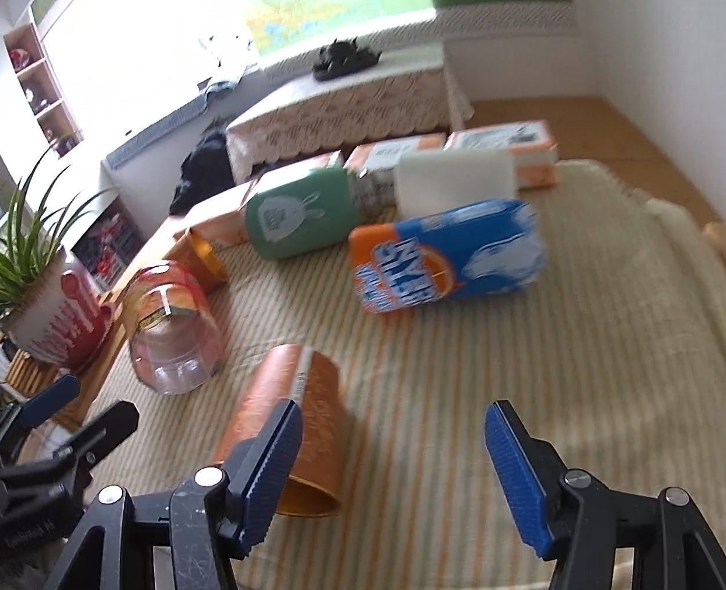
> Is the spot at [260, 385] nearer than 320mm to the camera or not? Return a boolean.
true
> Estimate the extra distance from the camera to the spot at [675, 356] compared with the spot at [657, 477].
37mm
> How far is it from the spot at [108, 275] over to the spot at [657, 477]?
2767mm
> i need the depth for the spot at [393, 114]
921mm
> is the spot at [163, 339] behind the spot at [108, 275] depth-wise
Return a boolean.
false
